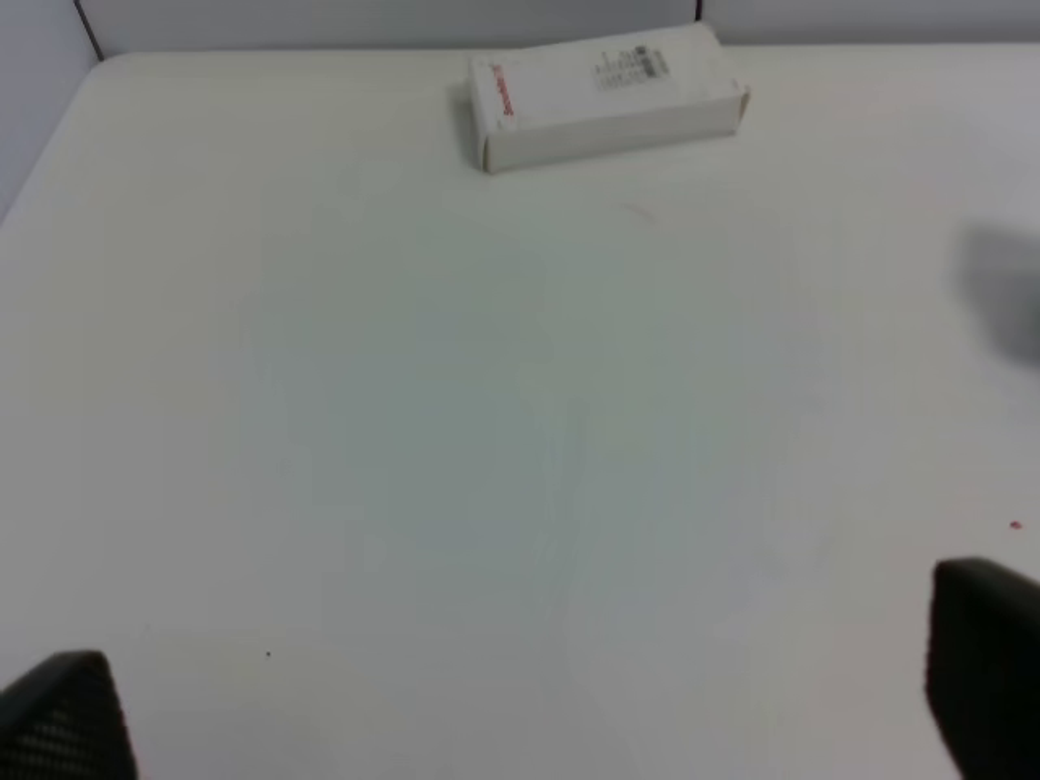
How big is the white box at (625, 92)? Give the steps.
Physical size ~ 15.7 cm
Edges: (472, 116), (736, 75)
Apparent size = sqrt((736 - 472)**2 + (116 - 75)**2) = 267 px
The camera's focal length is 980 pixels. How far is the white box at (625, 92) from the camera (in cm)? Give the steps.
Depth = focal length * physical size / apparent size = 980 * 15.7 / 267 = 57.6 cm
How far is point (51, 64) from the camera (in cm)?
62.1
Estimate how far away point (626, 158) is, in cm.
59.1
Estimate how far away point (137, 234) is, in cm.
55.5
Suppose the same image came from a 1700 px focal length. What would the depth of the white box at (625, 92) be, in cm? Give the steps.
Depth = focal length * physical size / apparent size = 1700 * 15.7 / 267 = 100.0 cm
